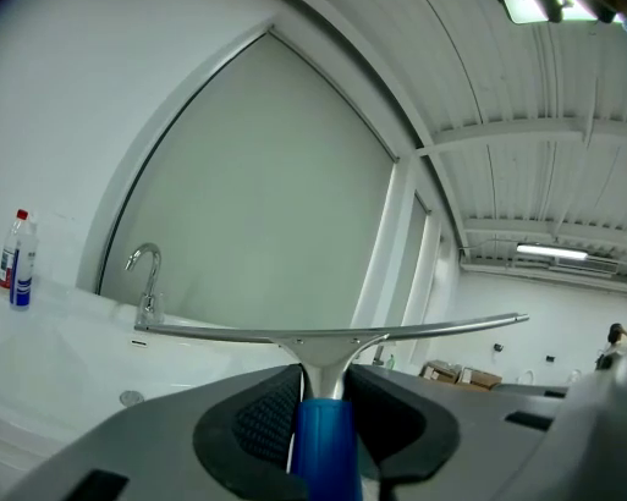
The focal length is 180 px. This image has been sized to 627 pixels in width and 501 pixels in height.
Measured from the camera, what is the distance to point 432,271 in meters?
2.076

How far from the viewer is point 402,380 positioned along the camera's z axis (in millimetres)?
66

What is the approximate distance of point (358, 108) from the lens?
1.357 meters

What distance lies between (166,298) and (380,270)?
1.428 meters

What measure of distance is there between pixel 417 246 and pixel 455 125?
1.453 m

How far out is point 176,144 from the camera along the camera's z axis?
67.3cm

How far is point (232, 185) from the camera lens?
0.846m

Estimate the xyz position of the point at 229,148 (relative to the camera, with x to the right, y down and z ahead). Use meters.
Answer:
(-0.408, -0.504, 0.820)

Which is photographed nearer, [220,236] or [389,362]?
[220,236]

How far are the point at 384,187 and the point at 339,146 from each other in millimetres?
629

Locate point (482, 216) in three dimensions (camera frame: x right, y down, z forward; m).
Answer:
(2.694, -0.627, 2.338)

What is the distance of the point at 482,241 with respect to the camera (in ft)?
9.156

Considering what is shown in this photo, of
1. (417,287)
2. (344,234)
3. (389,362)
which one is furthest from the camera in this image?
(417,287)

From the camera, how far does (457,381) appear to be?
177.5 centimetres

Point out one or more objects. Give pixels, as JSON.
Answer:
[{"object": "bottle", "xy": [17, 258]}, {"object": "squeegee", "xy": [323, 335]}]

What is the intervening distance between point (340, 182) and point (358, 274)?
0.719 metres

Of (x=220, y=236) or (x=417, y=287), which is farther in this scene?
(x=417, y=287)

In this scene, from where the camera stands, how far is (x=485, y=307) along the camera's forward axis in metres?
2.855
